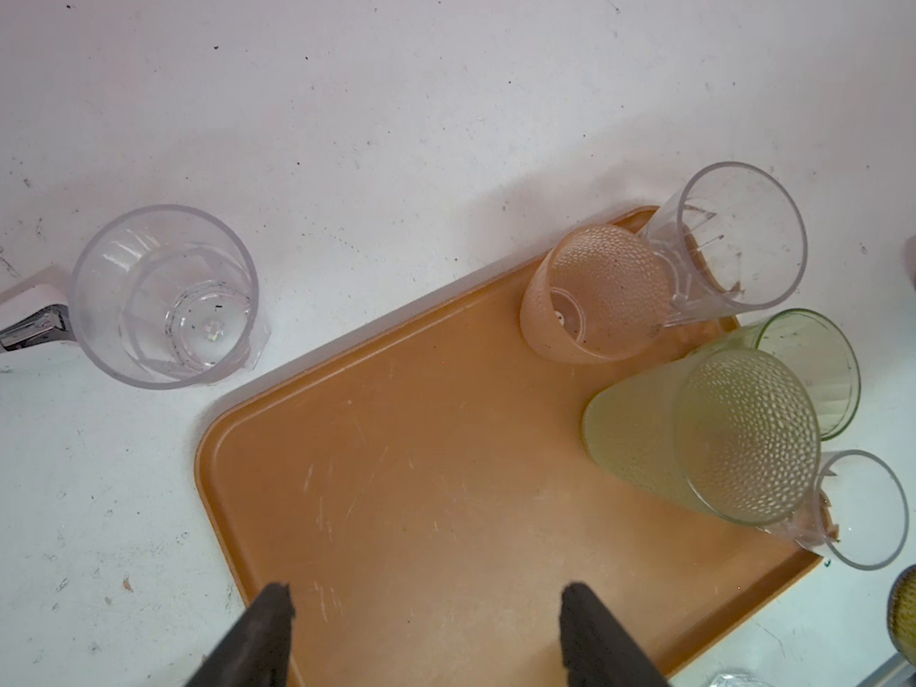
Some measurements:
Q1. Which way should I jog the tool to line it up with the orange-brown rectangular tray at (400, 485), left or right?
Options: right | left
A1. left

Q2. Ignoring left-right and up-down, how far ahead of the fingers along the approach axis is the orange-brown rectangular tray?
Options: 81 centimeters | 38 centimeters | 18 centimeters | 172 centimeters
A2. 18 centimeters

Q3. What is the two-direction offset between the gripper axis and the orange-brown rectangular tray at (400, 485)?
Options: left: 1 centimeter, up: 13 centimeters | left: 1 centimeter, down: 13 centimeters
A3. left: 1 centimeter, down: 13 centimeters

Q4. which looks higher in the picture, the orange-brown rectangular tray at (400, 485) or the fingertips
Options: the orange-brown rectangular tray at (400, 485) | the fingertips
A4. the orange-brown rectangular tray at (400, 485)

